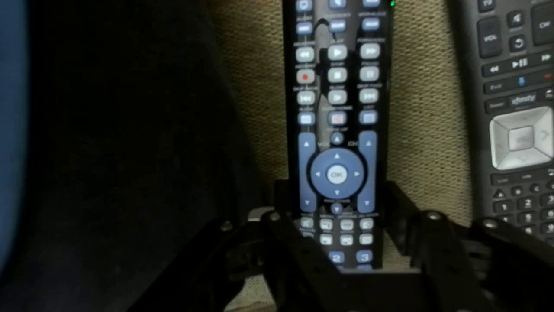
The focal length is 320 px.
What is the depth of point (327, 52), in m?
0.134
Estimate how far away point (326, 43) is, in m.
0.133
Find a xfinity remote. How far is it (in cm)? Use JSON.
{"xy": [519, 138], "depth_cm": 18.4}
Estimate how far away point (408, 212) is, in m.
0.132
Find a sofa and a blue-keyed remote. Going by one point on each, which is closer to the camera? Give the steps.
Sofa: at (426, 113), depth: about 20.6 cm
Blue-keyed remote: at (337, 134), depth: about 14.1 cm
Comparison: 14.1 < 20.6
Closer to the camera: blue-keyed remote
